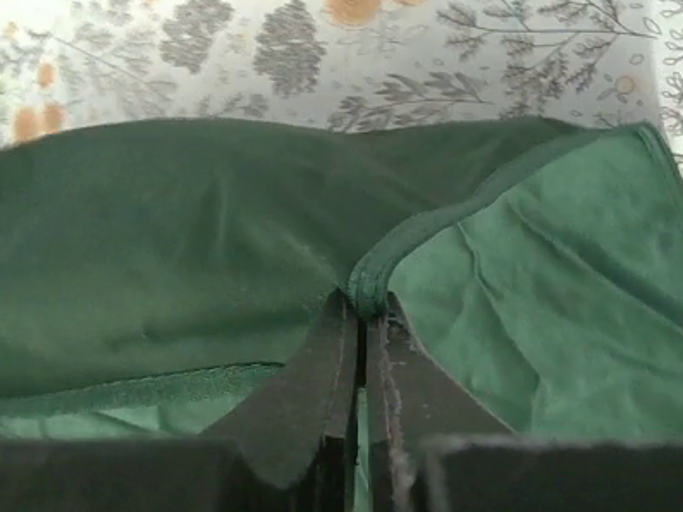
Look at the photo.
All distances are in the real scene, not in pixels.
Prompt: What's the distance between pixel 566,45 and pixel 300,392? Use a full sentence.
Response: distance from pixel 566,45 to pixel 300,392 is roughly 0.33 m

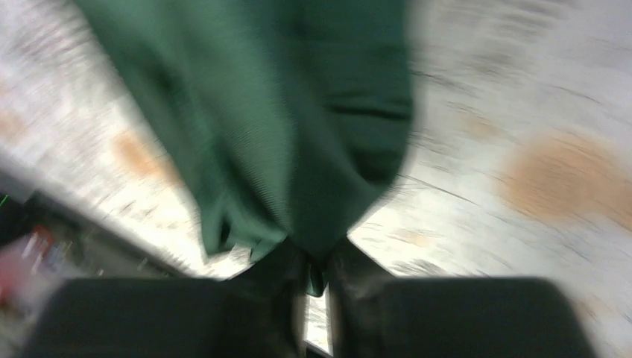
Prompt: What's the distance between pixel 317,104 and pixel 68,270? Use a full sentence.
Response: distance from pixel 317,104 to pixel 68,270 is roughly 0.49 m

